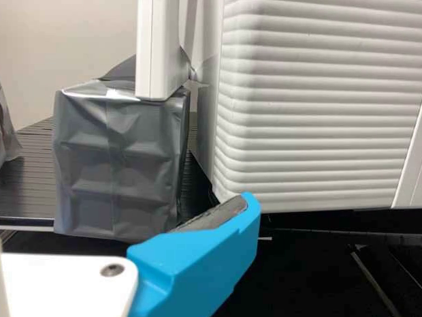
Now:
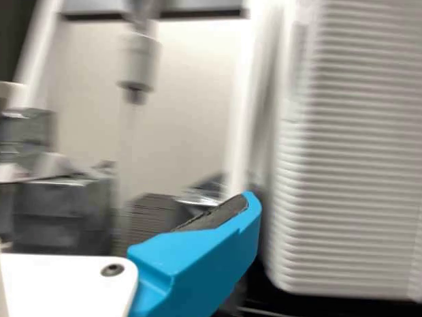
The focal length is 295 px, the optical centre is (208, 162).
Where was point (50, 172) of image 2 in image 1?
out of view
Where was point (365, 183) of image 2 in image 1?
[344, 44]
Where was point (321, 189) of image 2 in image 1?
[279, 59]
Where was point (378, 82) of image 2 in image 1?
out of view
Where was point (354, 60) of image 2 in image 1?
out of view
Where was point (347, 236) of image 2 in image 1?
[311, 130]
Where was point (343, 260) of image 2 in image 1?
[303, 163]
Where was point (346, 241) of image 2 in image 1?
[309, 137]
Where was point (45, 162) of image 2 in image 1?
out of view
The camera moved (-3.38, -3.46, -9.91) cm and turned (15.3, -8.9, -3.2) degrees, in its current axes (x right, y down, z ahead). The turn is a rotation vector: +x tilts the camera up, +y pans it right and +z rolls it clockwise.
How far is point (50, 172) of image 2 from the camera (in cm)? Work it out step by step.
In image 1: out of view, so can't triangulate
Depth by eye ~ 40.3 cm
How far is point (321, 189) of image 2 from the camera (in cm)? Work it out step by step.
In image 1: (279, 59)
Lens distortion: small
Corrected for the turn = (279, 59) rotated by (-15.3, 8.9, 3.2) degrees = (328, 144)
Parallax in y = 144 - 189 = -45 px
Pixels from centre = 144 - 162 = -18 px
Depth = (focal length * move down - pixels from centre * move ahead) / parallax = (295 * (-3.46) - (-18) * (-9.91)) / (-45) = (-1020.7 - 178.38) / (-45) = -1199.08 / (-45) = 26.6 cm
